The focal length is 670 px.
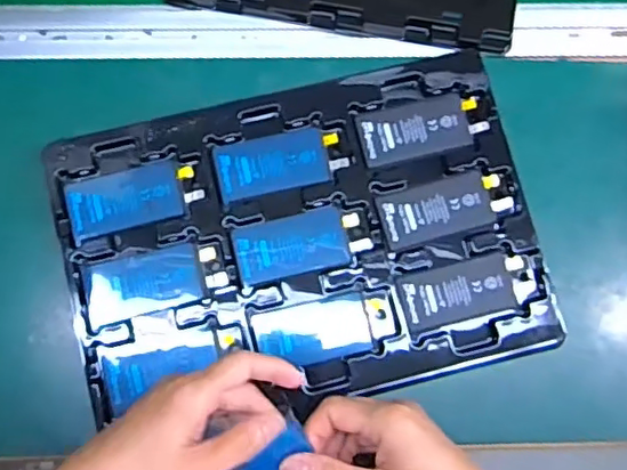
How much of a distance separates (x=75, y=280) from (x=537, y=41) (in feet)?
1.32

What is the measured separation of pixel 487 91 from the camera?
1.662ft

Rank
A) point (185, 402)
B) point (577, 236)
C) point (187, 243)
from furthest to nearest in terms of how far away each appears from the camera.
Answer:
point (577, 236) → point (187, 243) → point (185, 402)

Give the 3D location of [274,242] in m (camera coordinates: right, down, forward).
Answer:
(-0.028, 0.005, 0.483)

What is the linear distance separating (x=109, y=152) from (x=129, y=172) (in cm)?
2.1

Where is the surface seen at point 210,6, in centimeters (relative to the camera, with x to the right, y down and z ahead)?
(-8.1, -18.0, 52.2)

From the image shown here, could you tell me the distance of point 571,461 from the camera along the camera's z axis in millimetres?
1514

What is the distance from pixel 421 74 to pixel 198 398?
0.29 metres

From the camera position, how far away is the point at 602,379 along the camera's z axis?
0.52m

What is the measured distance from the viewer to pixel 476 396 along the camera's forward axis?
50.5 cm

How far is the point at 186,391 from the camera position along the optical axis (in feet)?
1.18

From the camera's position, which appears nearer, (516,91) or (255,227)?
(255,227)

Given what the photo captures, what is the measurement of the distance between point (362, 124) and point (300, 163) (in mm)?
55

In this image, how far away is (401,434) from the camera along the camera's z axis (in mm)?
387

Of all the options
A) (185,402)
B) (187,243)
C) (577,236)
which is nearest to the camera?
(185,402)

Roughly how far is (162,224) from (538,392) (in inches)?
12.32

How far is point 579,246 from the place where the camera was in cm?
52.7

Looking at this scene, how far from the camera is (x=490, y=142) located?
50.4cm

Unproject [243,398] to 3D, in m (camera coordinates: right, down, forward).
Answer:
(-0.041, 0.097, 0.396)

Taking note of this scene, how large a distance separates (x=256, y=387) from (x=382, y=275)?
0.432 feet

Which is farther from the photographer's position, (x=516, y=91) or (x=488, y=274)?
(x=516, y=91)

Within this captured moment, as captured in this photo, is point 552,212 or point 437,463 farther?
point 552,212

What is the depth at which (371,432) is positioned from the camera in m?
0.39
